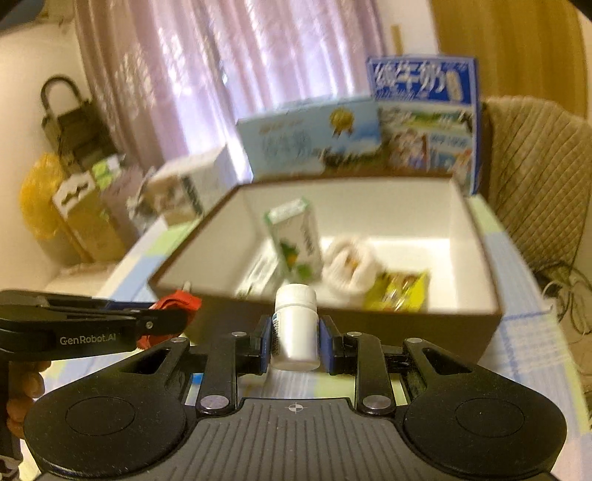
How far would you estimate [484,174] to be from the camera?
51.4 centimetres

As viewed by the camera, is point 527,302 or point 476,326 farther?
point 527,302

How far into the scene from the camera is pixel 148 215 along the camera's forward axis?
1.152 meters

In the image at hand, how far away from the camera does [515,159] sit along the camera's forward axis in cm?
47.3

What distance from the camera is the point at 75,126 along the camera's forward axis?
128.1cm

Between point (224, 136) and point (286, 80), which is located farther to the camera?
point (224, 136)

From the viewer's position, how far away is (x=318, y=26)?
1.012m

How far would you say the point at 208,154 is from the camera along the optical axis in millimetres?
599

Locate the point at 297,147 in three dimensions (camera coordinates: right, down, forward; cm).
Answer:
(0.3, -21.4, 51.4)

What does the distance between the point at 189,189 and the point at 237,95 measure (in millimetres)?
1020

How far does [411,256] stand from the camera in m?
0.386

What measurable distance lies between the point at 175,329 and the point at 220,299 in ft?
0.195

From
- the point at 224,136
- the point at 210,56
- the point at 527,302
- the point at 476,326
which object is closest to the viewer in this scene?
the point at 476,326

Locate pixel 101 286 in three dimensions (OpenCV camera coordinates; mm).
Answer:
(-894, 137, 1044)

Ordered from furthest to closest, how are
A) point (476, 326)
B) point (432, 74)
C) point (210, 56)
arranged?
point (210, 56)
point (432, 74)
point (476, 326)

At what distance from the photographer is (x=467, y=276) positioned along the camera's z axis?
0.266 metres

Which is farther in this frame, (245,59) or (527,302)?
(245,59)

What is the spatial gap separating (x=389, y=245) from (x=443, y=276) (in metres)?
0.103

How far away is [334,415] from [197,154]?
691 mm

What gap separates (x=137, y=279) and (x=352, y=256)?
434 millimetres

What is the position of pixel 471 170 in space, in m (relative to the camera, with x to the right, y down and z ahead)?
(0.343, -0.168, 0.444)

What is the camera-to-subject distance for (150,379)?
6.1cm

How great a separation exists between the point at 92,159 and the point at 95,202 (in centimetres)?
77.1
